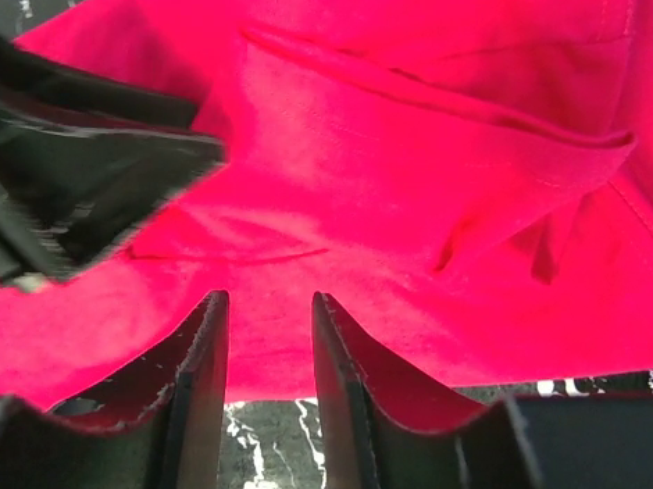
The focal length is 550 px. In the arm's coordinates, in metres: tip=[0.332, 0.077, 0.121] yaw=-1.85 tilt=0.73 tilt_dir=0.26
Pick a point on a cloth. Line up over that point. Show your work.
Cloth: at (425, 74)
Going straight down, the gripper lands at: (358, 228)
Gap right in the picture ≈ 0.022 m
Gap up in the picture ≈ 0.060 m
Picture right, in the arm's axes = (cos(yaw), sin(yaw)) = (cos(-1.85), sin(-1.85)) = (-0.276, -0.961)
Picture up, in the arm's axes = (-sin(yaw), cos(yaw)) = (0.961, -0.276)
Move = gap right · picture right + gap up · picture up = 0.022 · (-0.276, -0.961) + 0.060 · (0.961, -0.276) = (0.052, -0.038) m
Target = tip + move = (0.332, 0.077) + (0.052, -0.038) = (0.384, 0.039) m
Distance to move = √(0.052² + (-0.038)²) = 0.064 m
Lined up to begin with (within 0.02 m)? 0.064 ≥ 0.02, so no
